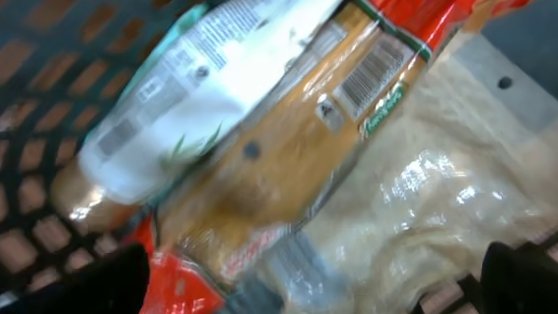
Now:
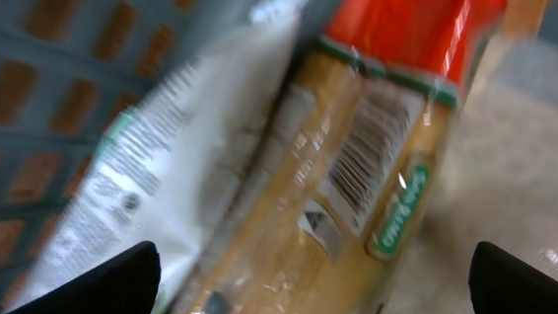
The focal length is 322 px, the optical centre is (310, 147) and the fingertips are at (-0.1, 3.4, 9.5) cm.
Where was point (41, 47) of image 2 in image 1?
out of view
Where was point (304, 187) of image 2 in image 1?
[324, 89]
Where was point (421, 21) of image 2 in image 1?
[425, 5]
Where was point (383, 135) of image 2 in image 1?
[384, 67]
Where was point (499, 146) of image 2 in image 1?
[443, 98]
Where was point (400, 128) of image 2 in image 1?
[396, 65]
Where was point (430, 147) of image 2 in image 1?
[408, 80]
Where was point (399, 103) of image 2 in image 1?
[400, 51]
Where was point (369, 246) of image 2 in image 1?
[360, 127]
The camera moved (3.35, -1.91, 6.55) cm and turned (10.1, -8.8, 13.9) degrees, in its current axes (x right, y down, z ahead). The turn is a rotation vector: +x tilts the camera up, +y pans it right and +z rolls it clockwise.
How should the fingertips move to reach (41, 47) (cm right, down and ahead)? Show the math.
Same point in image 1: out of view, so can't triangulate
Depth ≈ 10.6 cm
Right of the camera = (x - centre x) * depth / focal length = (41 - 310) * 10.6 / 322 = -8.9 cm
Down from the camera = (y - centre y) * depth / focal length = (47 - 147) * 10.6 / 322 = -3.3 cm
Offset = (right, down, depth) - fingertips = (-8.9, -3.3, 10.6) - (-0.1, 3.4, 9.5) = (-8.8, -6.7, 1.1) cm
Is that point where the fingertips would close? no
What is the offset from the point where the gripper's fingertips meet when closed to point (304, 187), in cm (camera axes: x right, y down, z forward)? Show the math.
Same point in image 1: (324, 89)
Lens distortion: small
Without the rotation = (324, 89) rotated by (-10.1, 8.8, -13.9) degrees = (366, 138)
Disparity in x = 366 - 304 = 62 px
Pixels from centre = 366 - 310 = 56 px
Depth = (focal length * move right - pixels from centre * move ahead) / disparity = (322 * 3.35 - 56 * 6.55) / 62 = (1078.7 - 366.8) / 62 = 711.9 / 62 = 11.5 cm
Right of the camera = (x - centre x) * depth / focal length = (304 - 310) * 11.5 / 322 = -0.2 cm
Down from the camera = (y - centre y) * depth / focal length = (187 - 147) * 11.5 / 322 = 1.4 cm
Offset = (right, down, depth) - fingertips = (-0.2, 1.4, 11.5) - (-0.1, 3.4, 9.5) = (-0.1, -2.0, 2.0) cm
Is that point where the fingertips would close? no
